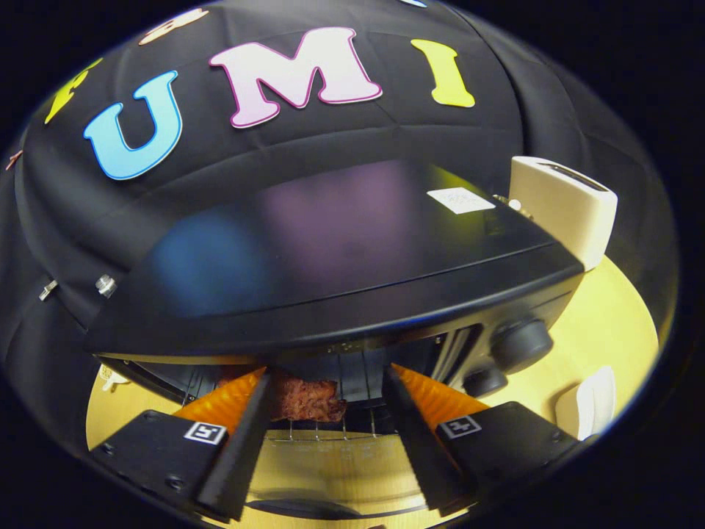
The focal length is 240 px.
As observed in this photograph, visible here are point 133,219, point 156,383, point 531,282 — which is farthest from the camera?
point 133,219

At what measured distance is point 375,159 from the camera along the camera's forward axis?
1.726 feet

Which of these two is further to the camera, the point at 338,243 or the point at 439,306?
the point at 338,243

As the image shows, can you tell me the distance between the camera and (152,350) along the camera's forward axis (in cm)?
7.7

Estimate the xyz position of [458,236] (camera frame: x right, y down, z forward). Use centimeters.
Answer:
(5.1, -1.6, 10.7)

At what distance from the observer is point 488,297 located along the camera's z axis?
0.075 metres

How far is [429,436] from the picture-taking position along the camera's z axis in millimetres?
65

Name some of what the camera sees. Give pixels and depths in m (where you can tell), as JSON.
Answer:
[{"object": "yellow-wood table", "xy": [603, 331]}, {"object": "wire rack", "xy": [325, 430]}, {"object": "black toaster oven", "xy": [318, 294], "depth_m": 0.092}, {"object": "cream-white slot toaster", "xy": [564, 209]}]

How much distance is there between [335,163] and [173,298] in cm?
50.8

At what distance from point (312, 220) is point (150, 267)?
147mm

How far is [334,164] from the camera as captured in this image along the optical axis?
20.40 inches

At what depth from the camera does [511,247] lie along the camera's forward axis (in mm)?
94

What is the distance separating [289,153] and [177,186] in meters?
0.296

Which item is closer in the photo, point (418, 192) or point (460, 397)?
point (460, 397)

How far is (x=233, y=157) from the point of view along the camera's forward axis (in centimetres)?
45.2

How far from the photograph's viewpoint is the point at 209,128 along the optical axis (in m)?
0.390

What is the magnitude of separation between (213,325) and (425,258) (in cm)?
9.5

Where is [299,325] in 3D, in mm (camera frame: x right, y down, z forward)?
(-18, 25, 80)
